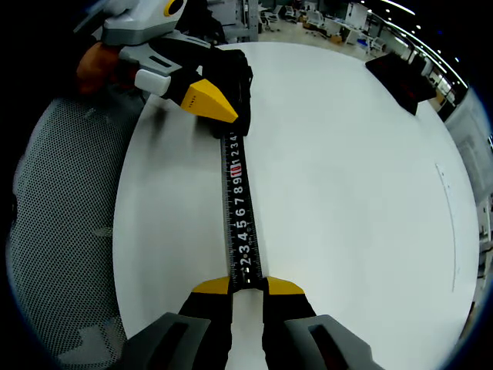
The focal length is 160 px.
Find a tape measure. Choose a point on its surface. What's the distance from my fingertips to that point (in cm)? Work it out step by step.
Where the fingertips would meet: at (253, 270), depth ≈ 12.5 cm
Tape measure: at (245, 269), depth ≈ 10.9 cm
Ahead = object depth − fingertip depth = 10.9 − 12.5 = -1.6 cm
Right of the fingertips ≈ -0.6 cm
Down from the fingertips ≈ -0.9 cm
Distance = √(ahead² + right² + down²) = √((-1.6)² + (-0.6)² + (-0.9)²) = 1.9 cm
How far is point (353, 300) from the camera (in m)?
0.113
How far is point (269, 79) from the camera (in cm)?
20.8
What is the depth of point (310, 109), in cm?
18.5
